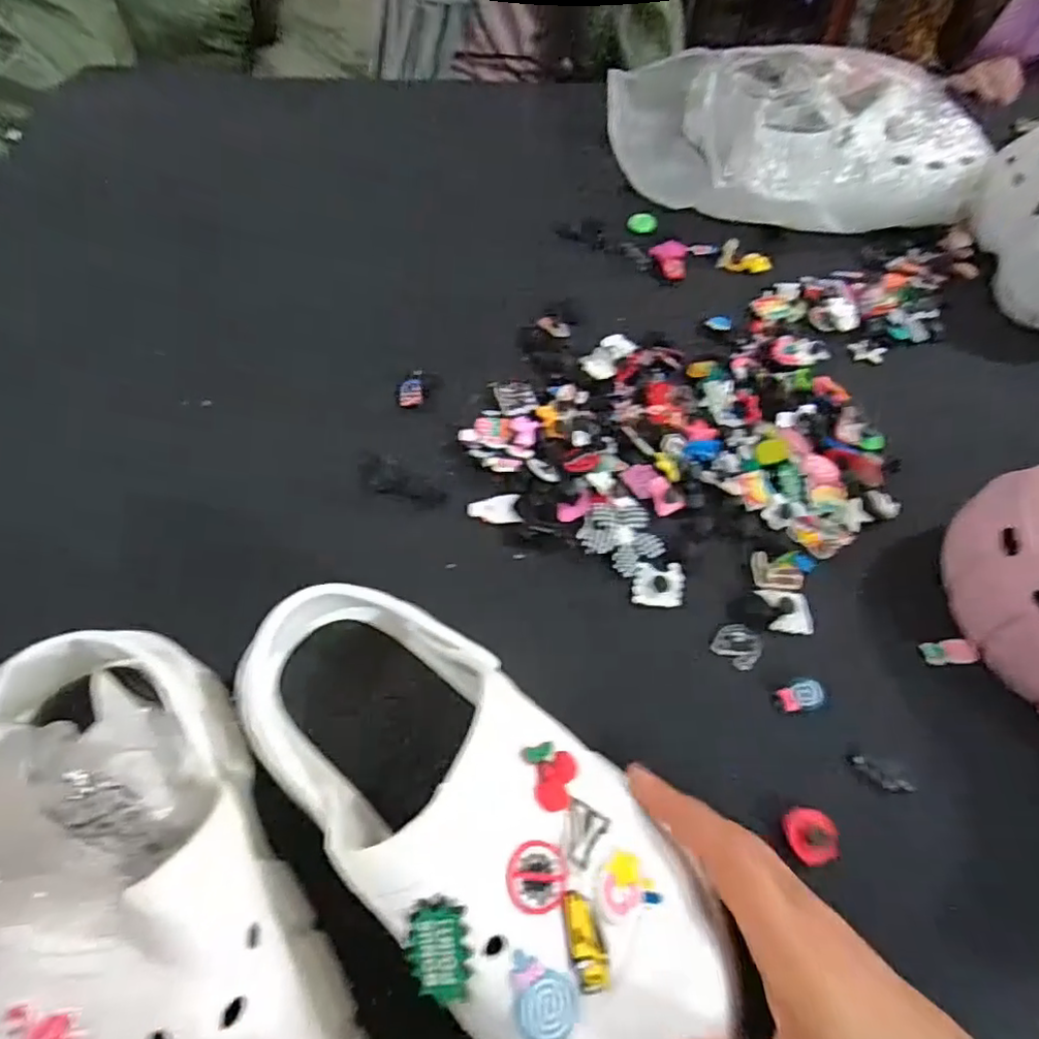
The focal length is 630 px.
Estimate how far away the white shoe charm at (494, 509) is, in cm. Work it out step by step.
Edges: (466, 513), (516, 508)
Physical span: about 3.4 cm
Apparent span = sqrt((516 - 466)^2 + (513 - 508)^2) = 50 px
Distance = focal length * physical span / apparent span = 630 * 3.4 / 50 = 42.8 cm
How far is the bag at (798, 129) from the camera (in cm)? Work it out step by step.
Edges: (608, 139), (990, 141)
Physical span: about 39.8 cm
Apparent span = sqrt((990 - 608)^2 + (141 - 139)^2) = 382 px
Distance = focal length * physical span / apparent span = 630 * 39.8 / 382 = 65.6 cm
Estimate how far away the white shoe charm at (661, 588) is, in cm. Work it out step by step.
Edges: (631, 585), (685, 585)
Physical span: about 3.5 cm
Apparent span = 685 - 631 = 54 px
Distance = focal length * physical span / apparent span = 630 * 3.5 / 54 = 40.8 cm
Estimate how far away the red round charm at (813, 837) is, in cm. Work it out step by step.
Edges: (810, 807), (810, 867)
Physical span: about 3.0 cm
Apparent span = 867 - 807 = 60 px
Distance = focal length * physical span / apparent span = 630 * 3.0 / 60 = 31.5 cm
